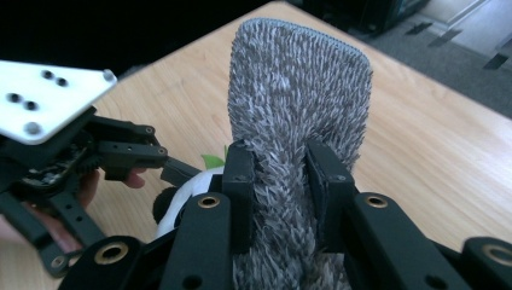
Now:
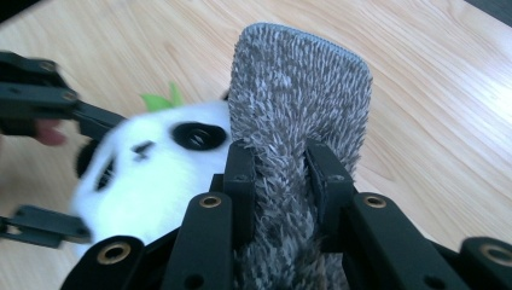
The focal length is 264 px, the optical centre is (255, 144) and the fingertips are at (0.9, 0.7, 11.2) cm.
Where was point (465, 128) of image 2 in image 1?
[459, 184]
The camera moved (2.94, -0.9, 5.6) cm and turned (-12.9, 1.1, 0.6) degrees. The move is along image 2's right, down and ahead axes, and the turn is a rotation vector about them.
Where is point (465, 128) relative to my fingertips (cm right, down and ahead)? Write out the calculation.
Match in image 1: (459, 184)
Lens distortion: small
Corrected for the turn = (459, 184) rotated by (12.9, -1.1, -0.6) degrees = (450, 122)
Parallax in x = 450 - 465 = -15 px
Pixels from centre = 450 - 255 = 195 px
Depth = (focal length * move right - pixels from centre * move ahead) / parallax = (264 * 2.94 - 195 * 5.6) / (-15) = (776.16 - 1092) / (-15) = -315.84 / (-15) = 21.1 cm
Right of the camera ≈ 17.1 cm
Down from the camera ≈ -1.3 cm
Offset = (right, down, depth) - fingertips = (17.1, -1.3, 21.1) - (0.9, 0.7, 11.2) = (16.2, -2.0, 9.9) cm
Would closing now pinch that exact spot? no
